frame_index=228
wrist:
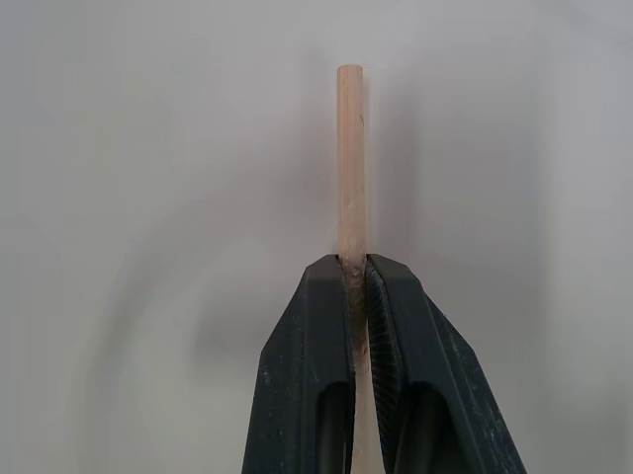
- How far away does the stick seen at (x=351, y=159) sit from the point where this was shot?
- I'd estimate 9.9 centimetres.
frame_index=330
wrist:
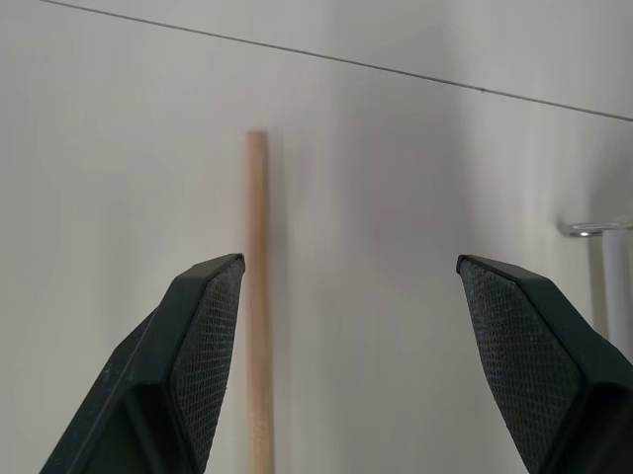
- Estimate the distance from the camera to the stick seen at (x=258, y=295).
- Roughly 14.0 centimetres.
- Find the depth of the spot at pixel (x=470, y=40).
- The spot at pixel (x=470, y=40) sits about 17.7 centimetres away.
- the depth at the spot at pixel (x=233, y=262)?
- Somewhere near 9.6 centimetres.
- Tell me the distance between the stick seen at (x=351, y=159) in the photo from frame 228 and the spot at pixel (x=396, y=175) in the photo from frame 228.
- That's roughly 1.6 centimetres.
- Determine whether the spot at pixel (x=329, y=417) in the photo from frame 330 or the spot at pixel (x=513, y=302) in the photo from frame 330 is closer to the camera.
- The spot at pixel (x=513, y=302) in the photo from frame 330 is closer.
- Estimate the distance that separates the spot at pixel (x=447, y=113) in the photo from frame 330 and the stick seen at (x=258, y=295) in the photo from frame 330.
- That's roughly 11.1 centimetres.
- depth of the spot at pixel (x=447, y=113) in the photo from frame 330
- Its depth is about 16.8 centimetres.
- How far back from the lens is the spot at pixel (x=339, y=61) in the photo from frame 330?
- Looks like 16.4 centimetres.
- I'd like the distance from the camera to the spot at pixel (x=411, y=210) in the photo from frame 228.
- The spot at pixel (x=411, y=210) in the photo from frame 228 sits about 10.6 centimetres away.
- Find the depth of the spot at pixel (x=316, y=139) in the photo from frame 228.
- The camera is 10.8 centimetres from the spot at pixel (x=316, y=139) in the photo from frame 228.
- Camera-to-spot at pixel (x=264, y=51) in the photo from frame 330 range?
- It's roughly 15.9 centimetres from the lens.
